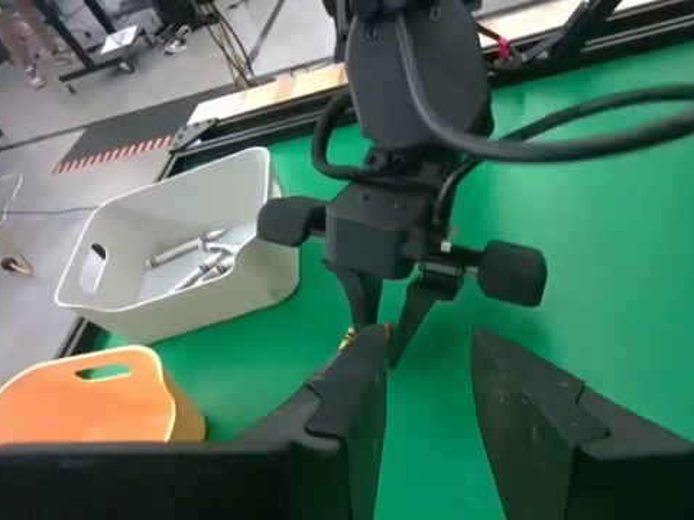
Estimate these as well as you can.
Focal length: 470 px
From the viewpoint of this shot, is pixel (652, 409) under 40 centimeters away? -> Yes.
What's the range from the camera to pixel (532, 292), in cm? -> ~25.8 centimeters.
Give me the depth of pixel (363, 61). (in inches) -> ~8.0 inches.
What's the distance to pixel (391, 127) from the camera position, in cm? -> ~21.0 centimeters.
